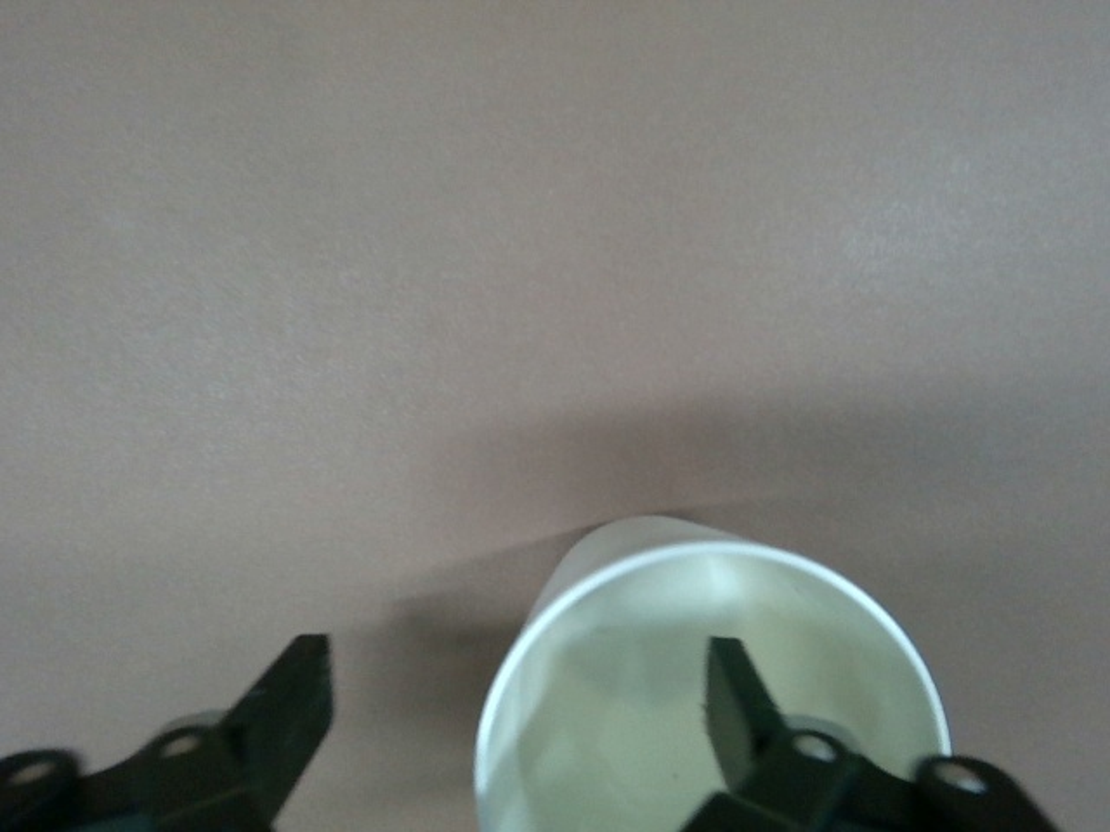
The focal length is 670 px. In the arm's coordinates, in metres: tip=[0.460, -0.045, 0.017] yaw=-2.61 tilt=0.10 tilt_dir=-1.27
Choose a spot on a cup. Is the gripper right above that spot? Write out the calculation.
Cup: at (592, 728)
Where the gripper would land: (518, 677)
Gap right in the image ≈ 0.019 m
Gap up in the image ≈ -0.019 m
Image right, in the arm's axes = (cos(yaw), sin(yaw)) = (cos(-2.61), sin(-2.61)) = (-0.862, -0.507)
Image up, in the arm's axes = (-sin(yaw), cos(yaw)) = (0.507, -0.862)
Move = gap right * image right + gap up * image up = 0.019 * (-0.862, -0.507) + (-0.019) * (0.507, -0.862) = (-0.026, 0.007) m
Target = tip + move = (0.460, -0.045) + (-0.026, 0.007) = (0.434, -0.038) m
Distance to move = sqrt((-0.026)^2 + 0.007^2) = 0.027 m
Lined up (within 0.02 m)? 0.027 >= 0.02, so no
